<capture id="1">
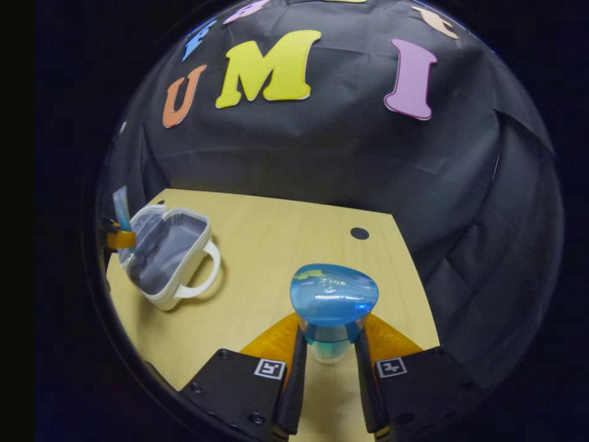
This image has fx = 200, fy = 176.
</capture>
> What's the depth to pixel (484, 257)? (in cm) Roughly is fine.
59
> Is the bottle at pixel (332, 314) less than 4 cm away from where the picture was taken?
No
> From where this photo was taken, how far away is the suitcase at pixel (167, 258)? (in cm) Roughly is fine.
42
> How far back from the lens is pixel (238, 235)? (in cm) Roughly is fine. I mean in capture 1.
54
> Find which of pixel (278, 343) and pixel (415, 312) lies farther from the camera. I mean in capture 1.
pixel (415, 312)
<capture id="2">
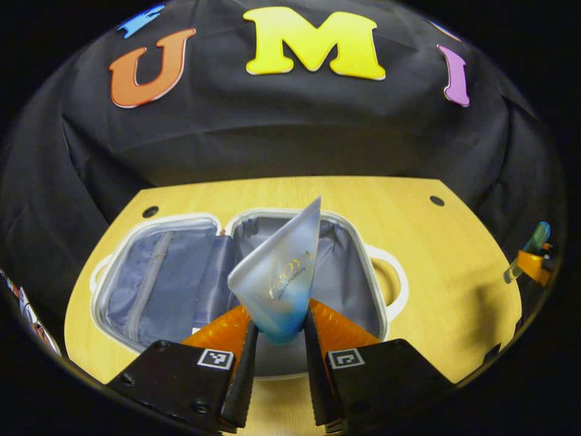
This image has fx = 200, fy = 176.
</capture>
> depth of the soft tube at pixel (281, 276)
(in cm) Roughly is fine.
9
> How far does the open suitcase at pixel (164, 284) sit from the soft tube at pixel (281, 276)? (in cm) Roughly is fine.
23
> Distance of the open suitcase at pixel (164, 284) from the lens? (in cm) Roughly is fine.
22
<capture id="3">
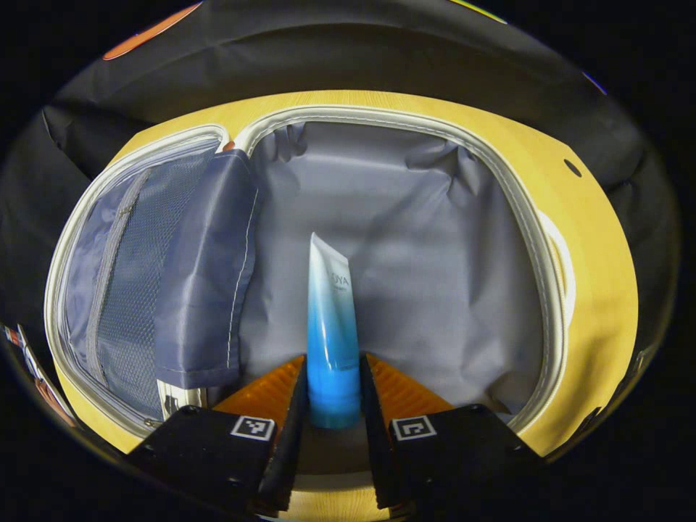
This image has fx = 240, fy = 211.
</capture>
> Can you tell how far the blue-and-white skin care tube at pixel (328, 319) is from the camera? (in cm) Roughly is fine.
12
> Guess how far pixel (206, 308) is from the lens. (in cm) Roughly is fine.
9
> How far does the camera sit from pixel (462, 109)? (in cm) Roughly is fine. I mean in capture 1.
40
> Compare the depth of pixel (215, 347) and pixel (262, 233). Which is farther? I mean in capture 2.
pixel (262, 233)
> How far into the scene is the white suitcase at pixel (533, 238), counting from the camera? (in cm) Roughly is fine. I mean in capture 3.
11
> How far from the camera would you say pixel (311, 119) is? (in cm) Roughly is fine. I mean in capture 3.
16
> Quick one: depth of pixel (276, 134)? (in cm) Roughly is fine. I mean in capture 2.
43
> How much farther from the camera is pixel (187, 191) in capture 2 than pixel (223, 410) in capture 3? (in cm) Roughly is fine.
43
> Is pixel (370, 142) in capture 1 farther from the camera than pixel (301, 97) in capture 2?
Yes
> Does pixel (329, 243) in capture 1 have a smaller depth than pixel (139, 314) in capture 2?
No
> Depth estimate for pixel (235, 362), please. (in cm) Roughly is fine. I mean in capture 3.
11
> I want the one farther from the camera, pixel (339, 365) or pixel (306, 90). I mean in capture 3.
pixel (306, 90)
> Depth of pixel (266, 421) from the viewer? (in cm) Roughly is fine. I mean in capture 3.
6
